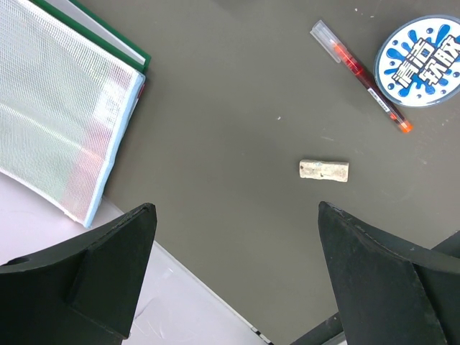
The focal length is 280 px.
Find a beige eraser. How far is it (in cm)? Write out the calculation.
Pixel: (323, 170)
Endpoints: (299, 169), (348, 172)
Apparent span = √((348 - 299)² + (172 - 169)²) = 49 px
True span ≈ 5.4 cm
Depth = focal length × true span / apparent span = 280 × 5.4 / 49 = 30.9 cm
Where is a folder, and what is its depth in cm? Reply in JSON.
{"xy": [65, 108], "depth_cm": 41.3}
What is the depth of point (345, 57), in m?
0.277
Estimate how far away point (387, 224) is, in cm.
32.3
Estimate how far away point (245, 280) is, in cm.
44.8
